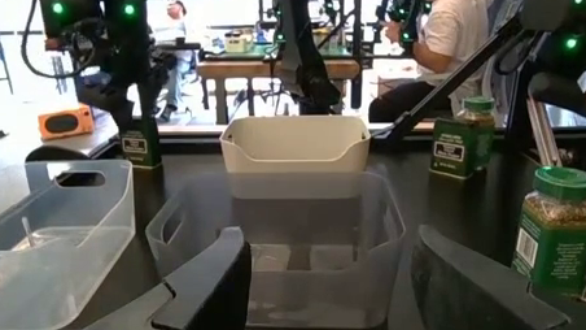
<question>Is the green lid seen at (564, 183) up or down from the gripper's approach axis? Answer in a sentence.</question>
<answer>To aim directly at the green lid seen at (564, 183), the end effector must shift, in its own frame, down.</answer>
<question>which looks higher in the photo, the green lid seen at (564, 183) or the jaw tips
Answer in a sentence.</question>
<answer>The green lid seen at (564, 183) is higher in the photo.</answer>
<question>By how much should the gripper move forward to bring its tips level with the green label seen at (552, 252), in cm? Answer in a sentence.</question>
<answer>The remaining forward travel before the fingers are even with the green label seen at (552, 252) is 22.1 centimetres.</answer>
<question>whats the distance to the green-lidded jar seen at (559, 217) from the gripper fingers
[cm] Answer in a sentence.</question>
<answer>The gap from the gripper tips to the green-lidded jar seen at (559, 217) is around 32.6 centimetres.</answer>
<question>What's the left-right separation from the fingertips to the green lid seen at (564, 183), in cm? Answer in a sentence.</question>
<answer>Relative to the jaws, the side-to-side position of the green lid seen at (564, 183) is 21.9 centimetres right.</answer>
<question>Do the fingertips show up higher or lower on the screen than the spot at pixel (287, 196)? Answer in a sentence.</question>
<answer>The fingertips are lower in the 2D image.</answer>
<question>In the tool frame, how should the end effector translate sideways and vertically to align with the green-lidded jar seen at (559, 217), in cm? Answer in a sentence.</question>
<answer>The alignment correction needed for the green-lidded jar seen at (559, 217) in the gripper frame is 21.7 centimetres right and 9.6 centimetres down.</answer>
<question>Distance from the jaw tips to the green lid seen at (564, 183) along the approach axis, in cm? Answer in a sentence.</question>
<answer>The axial distance from the jaws to the green lid seen at (564, 183) is 23.0 centimetres.</answer>
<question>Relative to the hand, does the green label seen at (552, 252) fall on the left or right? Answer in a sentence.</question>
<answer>From the hand's current position, the green label seen at (552, 252) is to the right.</answer>
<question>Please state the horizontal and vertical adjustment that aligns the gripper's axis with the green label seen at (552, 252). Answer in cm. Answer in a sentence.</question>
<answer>The in-plane displacement from the gripper axis to the green label seen at (552, 252) amounts to 21.7 centimetres right and 12.9 centimetres down.</answer>
